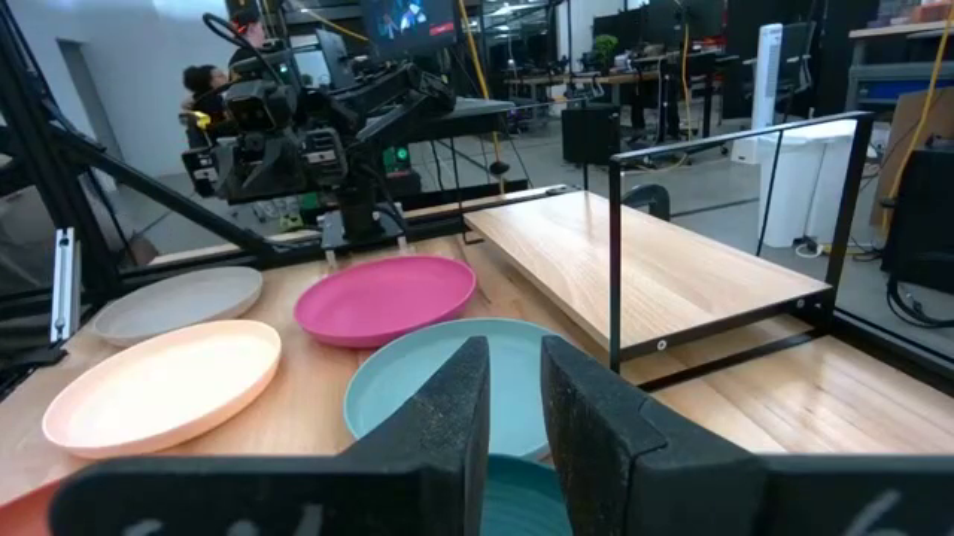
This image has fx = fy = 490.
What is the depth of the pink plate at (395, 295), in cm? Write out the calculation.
Real size ≈ 19.1 cm
Endpoints: (306, 329), (469, 268)
Size in the image = √((469 - 306)² + (329 - 268)²) = 174 px
Distance = focal length × real size / size in the image = 490 × 19.1 / 174 = 53.8 cm
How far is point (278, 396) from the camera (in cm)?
41.1
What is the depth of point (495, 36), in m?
4.605
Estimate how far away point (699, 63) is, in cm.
361.3
